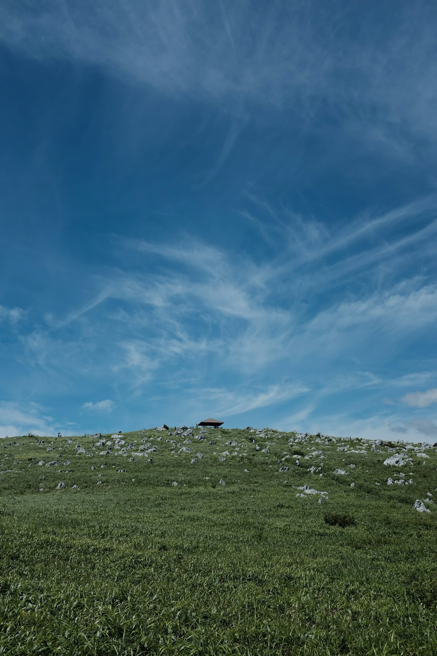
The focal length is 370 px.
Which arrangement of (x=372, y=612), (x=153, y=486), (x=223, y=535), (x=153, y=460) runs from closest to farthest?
(x=372, y=612), (x=223, y=535), (x=153, y=486), (x=153, y=460)

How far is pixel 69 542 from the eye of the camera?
46.6 ft

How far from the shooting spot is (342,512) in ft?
76.2

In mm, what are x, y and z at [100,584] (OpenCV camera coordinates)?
(-3219, 7032, 10242)

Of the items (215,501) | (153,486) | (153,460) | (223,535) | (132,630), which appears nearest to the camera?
(132,630)

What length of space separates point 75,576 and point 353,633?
7.71 m

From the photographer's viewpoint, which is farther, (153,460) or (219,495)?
(153,460)

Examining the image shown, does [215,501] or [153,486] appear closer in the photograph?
[215,501]

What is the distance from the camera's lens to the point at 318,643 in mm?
8375

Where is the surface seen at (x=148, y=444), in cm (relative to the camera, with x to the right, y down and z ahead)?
(-891, 1480, 4775)

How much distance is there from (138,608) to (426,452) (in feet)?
137

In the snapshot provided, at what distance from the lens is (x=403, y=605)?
34.2 ft

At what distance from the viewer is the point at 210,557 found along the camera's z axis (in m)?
14.1

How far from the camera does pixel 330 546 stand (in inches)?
689

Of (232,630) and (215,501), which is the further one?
(215,501)

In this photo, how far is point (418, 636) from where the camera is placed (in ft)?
28.5

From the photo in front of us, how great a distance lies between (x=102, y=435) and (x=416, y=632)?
54615 millimetres

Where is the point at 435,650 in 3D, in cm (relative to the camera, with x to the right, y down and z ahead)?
(468, 696, 808)

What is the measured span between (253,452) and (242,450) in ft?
5.91

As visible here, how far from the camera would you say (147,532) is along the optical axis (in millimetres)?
18250

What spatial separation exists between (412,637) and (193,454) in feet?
113

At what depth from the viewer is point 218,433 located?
5478 centimetres

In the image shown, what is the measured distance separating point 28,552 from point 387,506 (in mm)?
22526
